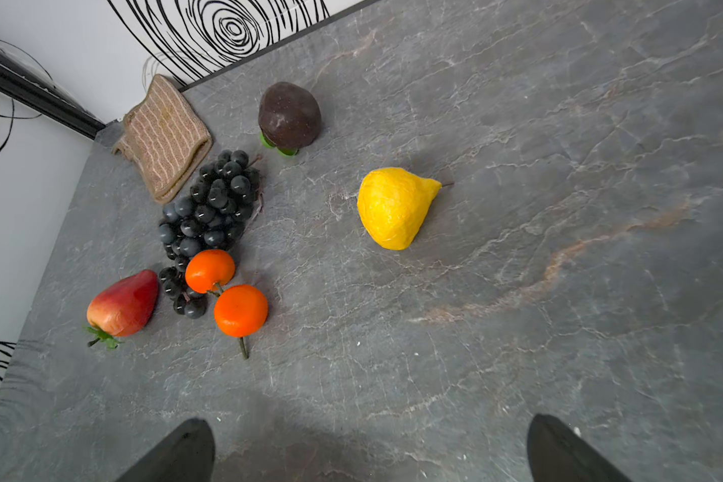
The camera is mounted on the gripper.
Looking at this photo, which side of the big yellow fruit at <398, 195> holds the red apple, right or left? left
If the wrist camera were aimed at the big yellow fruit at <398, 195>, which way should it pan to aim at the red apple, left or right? left
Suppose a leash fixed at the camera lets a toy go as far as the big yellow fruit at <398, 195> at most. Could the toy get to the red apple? no
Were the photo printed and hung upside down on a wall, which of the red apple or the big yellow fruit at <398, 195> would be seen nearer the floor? the big yellow fruit
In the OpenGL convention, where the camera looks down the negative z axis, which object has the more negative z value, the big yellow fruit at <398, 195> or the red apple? the red apple
